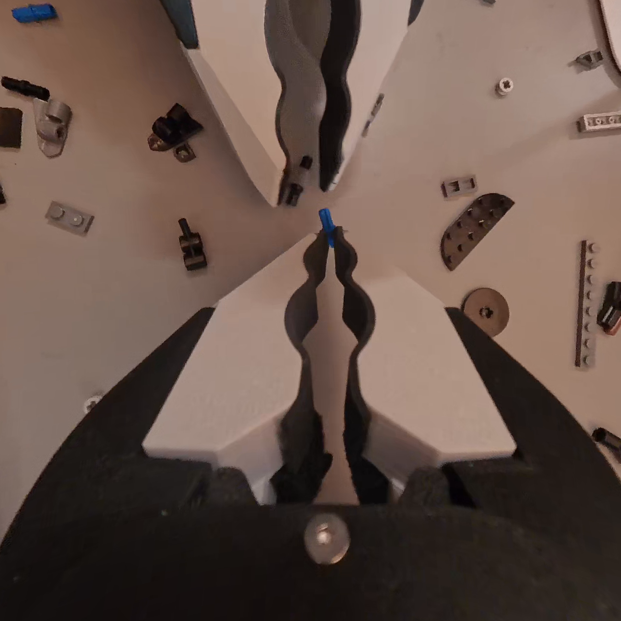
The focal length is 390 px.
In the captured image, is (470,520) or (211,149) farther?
(211,149)

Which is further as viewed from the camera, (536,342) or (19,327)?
(536,342)

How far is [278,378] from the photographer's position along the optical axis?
0.257ft

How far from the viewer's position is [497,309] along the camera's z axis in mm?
183

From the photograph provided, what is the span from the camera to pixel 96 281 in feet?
0.551

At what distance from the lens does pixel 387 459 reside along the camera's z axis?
0.244ft

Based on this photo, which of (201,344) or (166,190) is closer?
(201,344)

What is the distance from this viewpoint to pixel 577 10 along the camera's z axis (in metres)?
0.185

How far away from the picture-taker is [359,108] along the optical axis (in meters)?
0.127

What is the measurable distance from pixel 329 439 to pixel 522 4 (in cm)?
24.1

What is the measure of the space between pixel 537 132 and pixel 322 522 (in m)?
0.212

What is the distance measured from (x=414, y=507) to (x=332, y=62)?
0.125m

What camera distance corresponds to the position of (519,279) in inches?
7.34

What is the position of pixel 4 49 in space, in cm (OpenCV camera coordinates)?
(-12.9, -11.1, 16.0)

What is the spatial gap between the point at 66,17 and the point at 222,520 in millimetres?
211

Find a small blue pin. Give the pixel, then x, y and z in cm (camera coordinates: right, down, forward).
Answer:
[326,221], at (0.7, -3.4, 14.5)

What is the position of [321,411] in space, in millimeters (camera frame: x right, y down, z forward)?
(6, 44, 179)

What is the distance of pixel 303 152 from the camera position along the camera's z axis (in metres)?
0.174
